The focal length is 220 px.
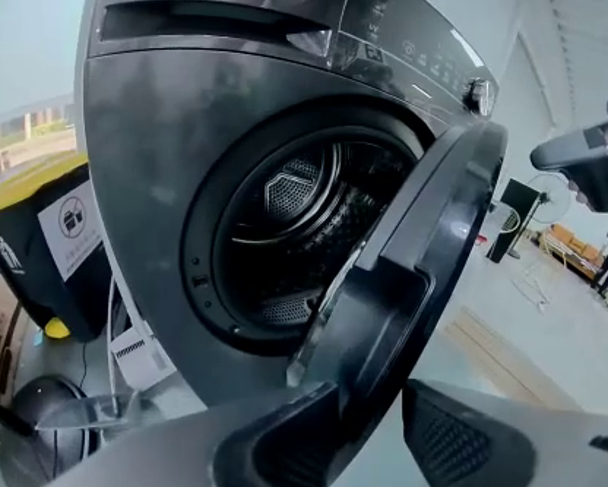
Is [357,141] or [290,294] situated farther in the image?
[290,294]

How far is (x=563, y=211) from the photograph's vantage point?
181.8cm

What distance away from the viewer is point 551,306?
1.406 metres

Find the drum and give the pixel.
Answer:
[288,217]

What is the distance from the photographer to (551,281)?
1877 mm

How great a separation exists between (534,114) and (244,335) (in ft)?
14.425

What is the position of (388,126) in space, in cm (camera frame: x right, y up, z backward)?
(9.7, 15.1, -25.2)

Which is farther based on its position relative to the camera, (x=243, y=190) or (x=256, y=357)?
(x=256, y=357)

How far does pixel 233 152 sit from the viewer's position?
0.209 m

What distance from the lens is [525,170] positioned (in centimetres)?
250.7

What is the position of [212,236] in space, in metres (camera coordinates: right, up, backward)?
(-0.100, 0.009, -0.248)

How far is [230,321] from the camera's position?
326 millimetres

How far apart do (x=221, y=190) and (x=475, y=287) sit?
2.161 m

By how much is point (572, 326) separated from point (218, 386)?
3100mm

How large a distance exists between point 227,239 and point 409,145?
27.3 centimetres

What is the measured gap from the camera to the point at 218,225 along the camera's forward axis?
0.803 feet

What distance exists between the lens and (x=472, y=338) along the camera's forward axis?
87.1 centimetres

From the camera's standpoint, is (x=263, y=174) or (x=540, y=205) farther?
(x=540, y=205)
